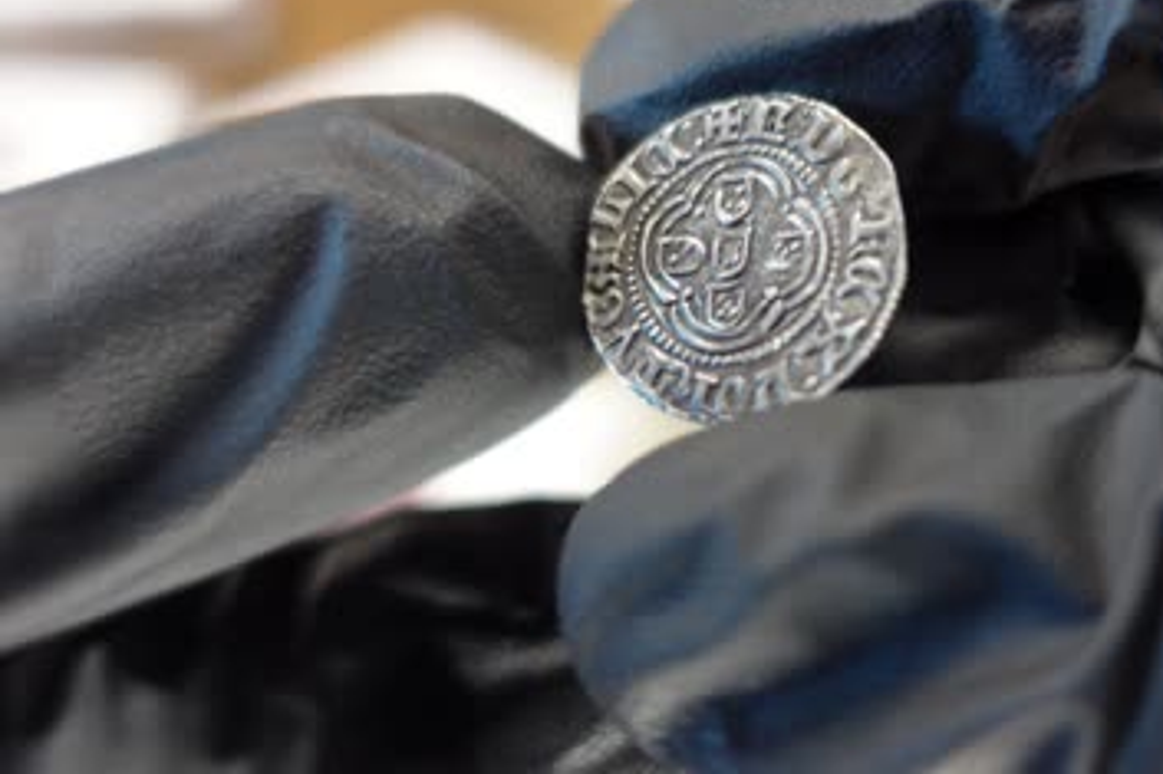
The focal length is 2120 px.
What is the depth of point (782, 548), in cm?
10.4
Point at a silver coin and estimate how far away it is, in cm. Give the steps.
Pixel: (746, 258)
Edge pixels: (624, 377), (868, 136)
Span in the image = sqrt((868 - 624)^2 + (377 - 136)^2) = 343 px
Real span: about 1.9 cm
Distance = focal length * real span / span in the image = 2120 * 1.9 / 343 = 11.7 cm
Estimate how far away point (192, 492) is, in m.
0.113
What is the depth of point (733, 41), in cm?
11.7
